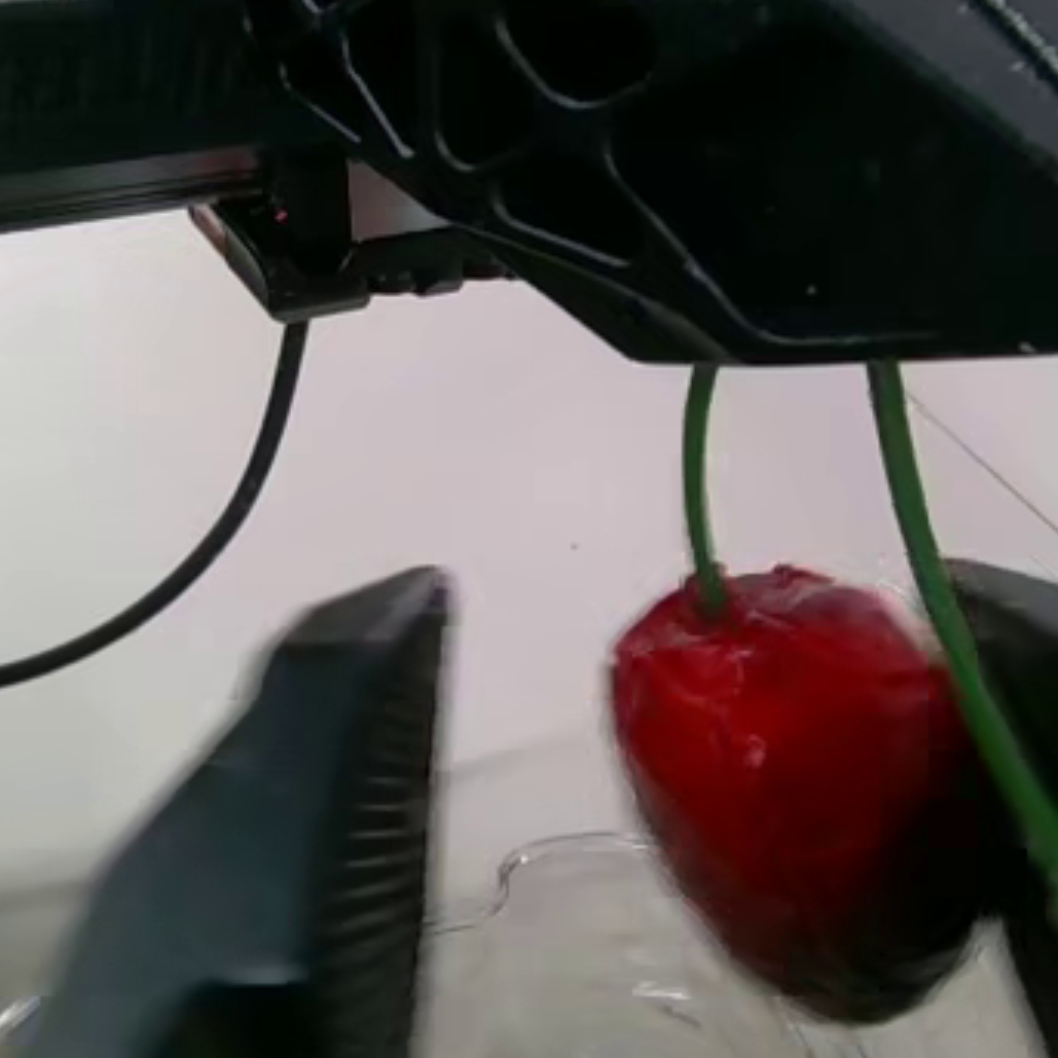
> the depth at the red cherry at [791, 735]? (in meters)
Roughly 0.07m.
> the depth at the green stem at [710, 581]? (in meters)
Roughly 0.08m.
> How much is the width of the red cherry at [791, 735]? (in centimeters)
Roughly 2cm.
